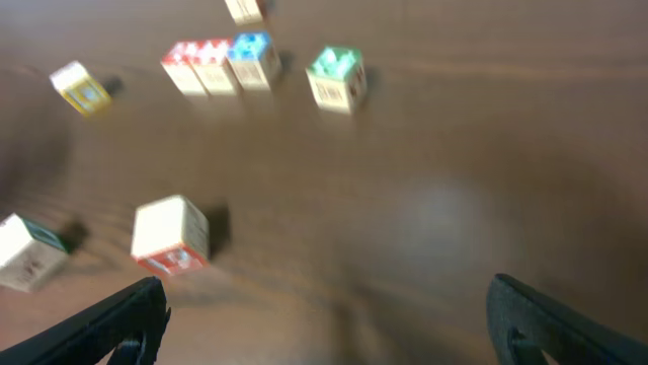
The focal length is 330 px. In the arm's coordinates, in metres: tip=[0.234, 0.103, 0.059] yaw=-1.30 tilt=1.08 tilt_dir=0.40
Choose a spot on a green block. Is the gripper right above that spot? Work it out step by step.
Green block: pixel (338, 60)
Going straight down, the gripper lands at: (356, 347)
Error right in the picture ≈ 0.003 m
Error up in the picture ≈ 0.172 m
Picture right, in the arm's axes = (cos(yaw), sin(yaw)) = (cos(-1.30), sin(-1.30)) = (0.267, -0.964)
Picture up, in the arm's axes = (-sin(yaw), cos(yaw)) = (0.964, 0.267)
Move = error right * picture right + error up * picture up = 0.003 * (0.267, -0.964) + 0.172 * (0.964, 0.267) = (0.167, 0.043) m
New position = tip + move = (0.234, 0.103) + (0.167, 0.043) = (0.401, 0.146) m
Distance to move = sqrt(0.167^2 + 0.043^2) = 0.172 m
Lined up (within 0.02 m)? 0.172 >= 0.02, so no
